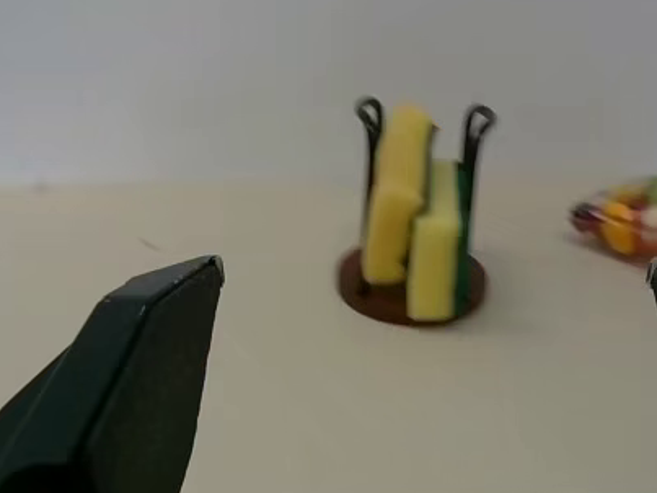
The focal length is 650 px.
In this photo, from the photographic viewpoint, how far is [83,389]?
2.58 inches

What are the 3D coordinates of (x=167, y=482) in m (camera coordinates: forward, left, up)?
(0.080, 0.019, -0.029)

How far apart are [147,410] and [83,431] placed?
1.2 cm

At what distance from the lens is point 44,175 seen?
58.5cm

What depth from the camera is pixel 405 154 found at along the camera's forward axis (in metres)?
0.37

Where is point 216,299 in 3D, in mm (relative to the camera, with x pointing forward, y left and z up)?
(103, 17, -8)

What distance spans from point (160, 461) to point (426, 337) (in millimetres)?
311

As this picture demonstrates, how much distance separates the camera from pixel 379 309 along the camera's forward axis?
389mm

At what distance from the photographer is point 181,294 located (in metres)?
0.08

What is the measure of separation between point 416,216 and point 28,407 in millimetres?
303

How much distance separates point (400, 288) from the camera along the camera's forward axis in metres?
0.39

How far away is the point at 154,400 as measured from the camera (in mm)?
75

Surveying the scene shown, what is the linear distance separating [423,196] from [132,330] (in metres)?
0.30

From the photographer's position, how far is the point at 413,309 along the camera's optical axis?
14.75 inches

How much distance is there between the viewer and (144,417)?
0.07m

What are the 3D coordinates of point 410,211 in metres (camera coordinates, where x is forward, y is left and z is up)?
(0.355, -0.045, 0.019)

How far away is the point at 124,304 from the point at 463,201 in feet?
1.02
